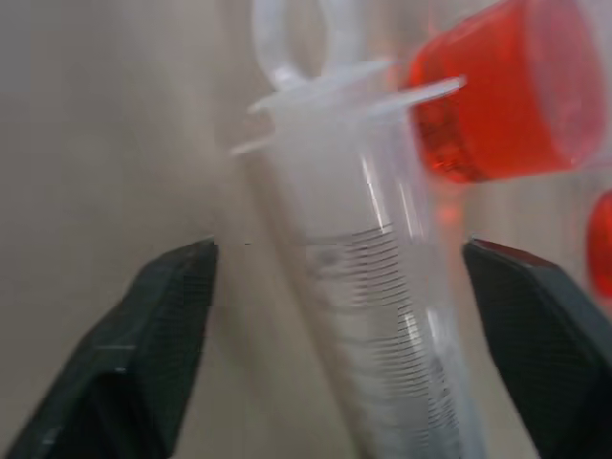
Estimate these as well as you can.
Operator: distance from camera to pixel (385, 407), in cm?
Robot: The z-distance from the camera to pixel (385, 407) is 11.5 cm.
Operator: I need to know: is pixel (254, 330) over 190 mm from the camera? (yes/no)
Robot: No.
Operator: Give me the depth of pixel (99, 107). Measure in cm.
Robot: Pixel (99, 107) sits 8.4 cm from the camera.
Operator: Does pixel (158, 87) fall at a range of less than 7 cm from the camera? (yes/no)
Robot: No.
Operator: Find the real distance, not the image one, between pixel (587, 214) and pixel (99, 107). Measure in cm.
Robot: As the crow flies, pixel (587, 214) to pixel (99, 107) is 30.0 cm.
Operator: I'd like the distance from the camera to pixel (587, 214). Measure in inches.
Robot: The estimated depth of pixel (587, 214) from the camera is 10.3 in.
